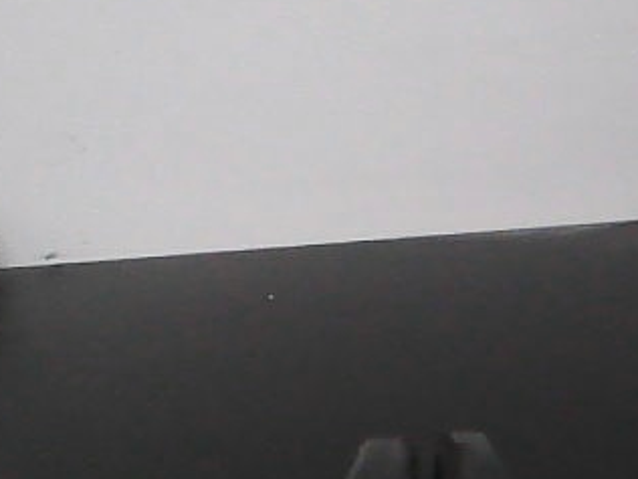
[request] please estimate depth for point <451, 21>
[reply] About 81.9 centimeters
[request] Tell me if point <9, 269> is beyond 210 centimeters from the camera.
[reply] No
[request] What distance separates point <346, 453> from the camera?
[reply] About 52.7 centimeters
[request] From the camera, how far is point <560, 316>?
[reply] About 66.7 centimeters
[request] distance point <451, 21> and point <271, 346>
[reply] About 32.3 centimeters
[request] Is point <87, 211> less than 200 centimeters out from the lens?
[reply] Yes
